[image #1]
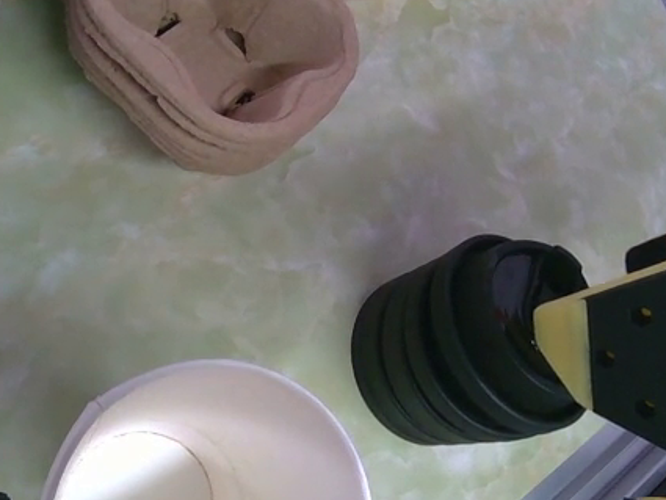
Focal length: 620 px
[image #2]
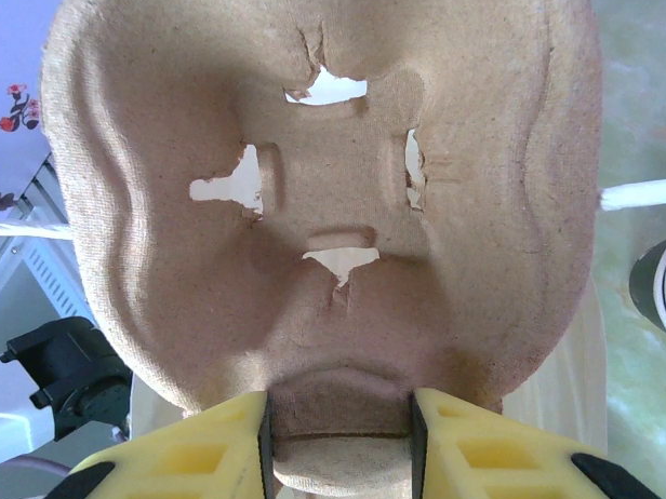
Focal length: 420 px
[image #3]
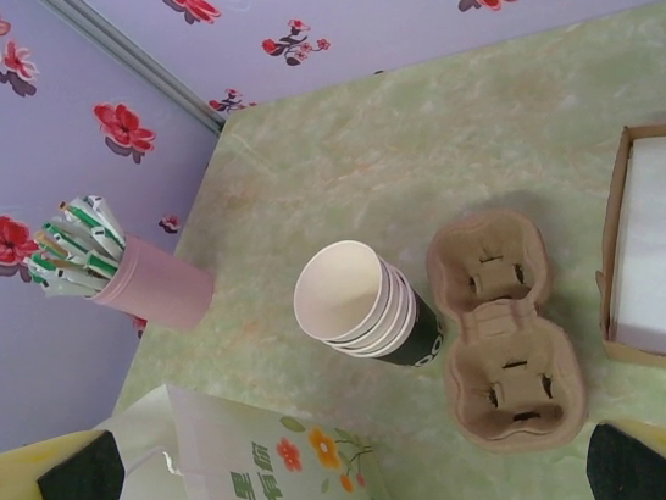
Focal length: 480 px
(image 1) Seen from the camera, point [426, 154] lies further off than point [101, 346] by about 5 inches.
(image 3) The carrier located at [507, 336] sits 16 inches from the camera.
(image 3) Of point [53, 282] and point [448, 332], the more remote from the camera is point [53, 282].
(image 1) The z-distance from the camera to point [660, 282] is 7 inches.
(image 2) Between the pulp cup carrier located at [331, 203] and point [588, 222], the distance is 2 inches.
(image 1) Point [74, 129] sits 11 inches from the camera.
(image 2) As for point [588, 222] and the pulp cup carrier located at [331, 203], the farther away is the pulp cup carrier located at [331, 203].
